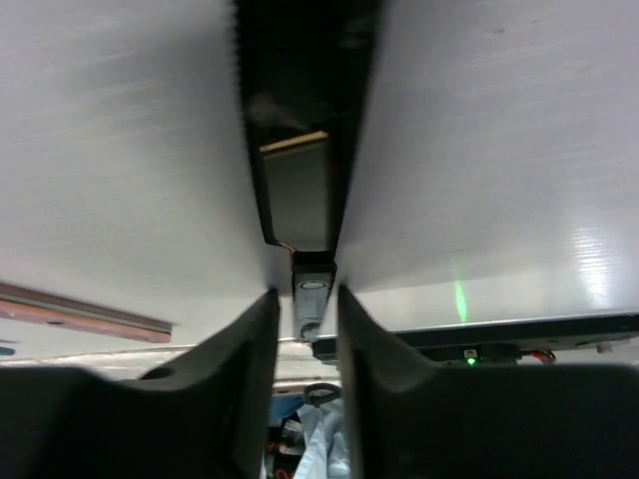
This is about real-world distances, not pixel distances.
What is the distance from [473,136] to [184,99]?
1.79 inches

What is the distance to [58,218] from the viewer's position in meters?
0.084

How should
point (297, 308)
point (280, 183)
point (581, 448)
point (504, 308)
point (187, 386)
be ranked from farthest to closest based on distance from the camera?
point (504, 308), point (297, 308), point (280, 183), point (187, 386), point (581, 448)

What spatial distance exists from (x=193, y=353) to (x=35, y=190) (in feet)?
0.146

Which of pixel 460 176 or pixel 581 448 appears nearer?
pixel 581 448

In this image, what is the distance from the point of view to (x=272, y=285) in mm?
140

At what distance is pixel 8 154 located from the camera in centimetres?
6.3

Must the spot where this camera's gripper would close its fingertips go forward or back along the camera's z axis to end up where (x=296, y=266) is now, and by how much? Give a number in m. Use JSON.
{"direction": "back", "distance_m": 0.036}

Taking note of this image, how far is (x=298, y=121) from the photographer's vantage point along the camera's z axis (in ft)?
0.199

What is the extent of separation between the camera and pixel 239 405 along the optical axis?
0.076 meters

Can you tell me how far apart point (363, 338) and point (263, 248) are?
3.6 centimetres

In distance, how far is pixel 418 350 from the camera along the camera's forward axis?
25.0cm

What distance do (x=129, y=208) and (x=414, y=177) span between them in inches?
2.31

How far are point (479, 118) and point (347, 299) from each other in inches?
2.93

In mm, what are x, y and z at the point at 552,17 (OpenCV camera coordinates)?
(27, -26, 45)

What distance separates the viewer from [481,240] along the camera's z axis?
4.24 inches

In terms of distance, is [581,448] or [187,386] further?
[187,386]

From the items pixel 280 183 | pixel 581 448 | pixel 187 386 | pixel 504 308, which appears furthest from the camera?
pixel 504 308

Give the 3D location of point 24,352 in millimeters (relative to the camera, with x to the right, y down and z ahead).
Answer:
(-195, 72, 256)

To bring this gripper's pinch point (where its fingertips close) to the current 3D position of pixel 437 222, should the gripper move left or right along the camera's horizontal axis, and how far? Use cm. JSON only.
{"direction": "right", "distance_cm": 3.3}

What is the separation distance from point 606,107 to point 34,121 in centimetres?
8.6

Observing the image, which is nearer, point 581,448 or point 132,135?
point 581,448

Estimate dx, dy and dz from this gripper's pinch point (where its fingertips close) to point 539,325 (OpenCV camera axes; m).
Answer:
(0.139, 0.032, 0.091)

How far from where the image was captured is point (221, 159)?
0.223 feet

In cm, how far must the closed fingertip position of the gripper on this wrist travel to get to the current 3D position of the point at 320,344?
12.7

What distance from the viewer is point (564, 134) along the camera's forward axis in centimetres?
6.6

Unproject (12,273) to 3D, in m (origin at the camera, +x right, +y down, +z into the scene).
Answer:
(-0.092, 0.009, 0.115)
